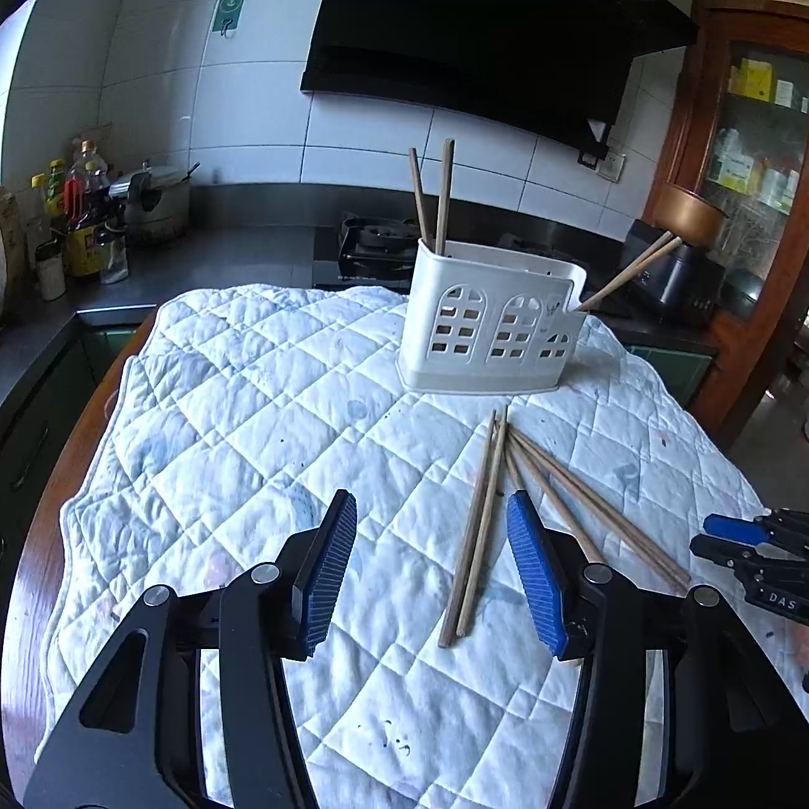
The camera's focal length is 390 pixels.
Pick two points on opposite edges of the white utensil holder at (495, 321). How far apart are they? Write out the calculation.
Real size ≈ 15.6 cm
Edge pixels: (482, 393), (506, 250)
Apparent size = √((506 - 482)² + (393 - 250)²) = 145 px
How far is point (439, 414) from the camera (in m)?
0.369
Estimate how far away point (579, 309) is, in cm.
38.3
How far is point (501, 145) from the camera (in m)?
0.924
